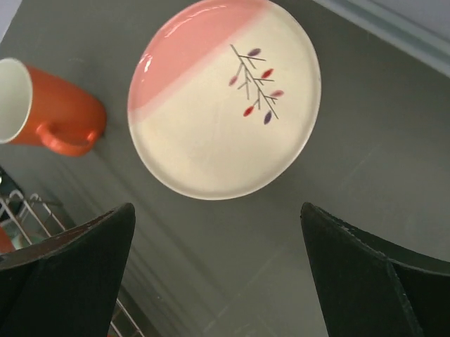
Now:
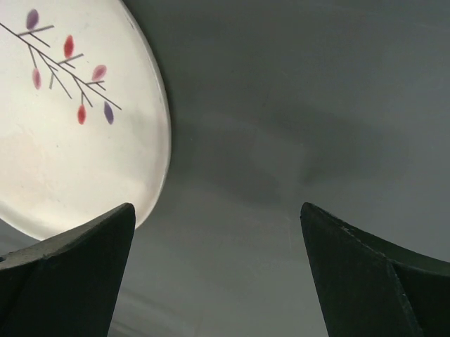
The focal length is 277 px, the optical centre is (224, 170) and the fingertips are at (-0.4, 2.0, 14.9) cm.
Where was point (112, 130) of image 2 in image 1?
[262, 128]
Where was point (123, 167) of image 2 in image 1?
[254, 153]
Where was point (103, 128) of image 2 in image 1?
[257, 124]
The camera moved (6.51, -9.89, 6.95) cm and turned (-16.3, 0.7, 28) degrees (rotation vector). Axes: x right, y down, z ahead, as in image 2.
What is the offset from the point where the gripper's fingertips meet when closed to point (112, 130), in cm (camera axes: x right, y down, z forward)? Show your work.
In image 1: (262, 128)
Lens distortion: small
Without the rotation = (262, 128) rotated by (16.3, -0.7, -28) degrees = (215, 31)
Shift in x = 215 − 112 = 103 px
Pixels from centre = 215 − 224 = -9 px
Depth = (focal length × move right − pixels from centre × move ahead) ÷ shift = (277 × 6.51 − (-9) × 6.95) ÷ 103 = (1803.27 − (-62.55)) ÷ 103 = 1865.82 ÷ 103 = 18.1 cm
Right of the camera = (x − centre x) × depth ÷ focal length = (112 − 224) × 18.1 ÷ 277 = -7.3 cm
Down from the camera = (y − centre y) × depth ÷ focal length = (130 − 170) × 18.1 ÷ 277 = -2.6 cm
From the fingertips = (right, down, depth) − fingertips = (-7.3, -2.6, 18.1) − (-0.4, 2.0, 14.9) = (-6.9, -4.6, 3.2) cm
Would the fingertips close on that exact spot? no
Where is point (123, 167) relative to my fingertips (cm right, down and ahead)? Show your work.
In image 1: (254, 153)
Lens distortion: small
Without the rotation = (254, 153) rotated by (16.3, -0.7, -28) degrees = (220, 61)
Shift in y = 61 − 167 = -106 px
Pixels from centre = 61 − 170 = -109 px
Depth = (focal length × move down − pixels from centre × move ahead) ÷ shift = (277 × (-9.89) − (-109) × 6.95) ÷ (-106) = (-2739.53 − (-757.55)) ÷ (-106) = -1981.98 ÷ (-106) = 18.7 cm
Right of the camera = (x − centre x) × depth ÷ focal length = (123 − 224) × 18.7 ÷ 277 = -6.8 cm
Down from the camera = (y − centre y) × depth ÷ focal length = (167 − 170) × 18.7 ÷ 277 = -0.2 cm
From the fingertips = (right, down, depth) − fingertips = (-6.8, -0.2, 18.7) − (-0.4, 2.0, 14.9) = (-6.4, -2.2, 3.8) cm
Would the fingertips close on that exact spot? no
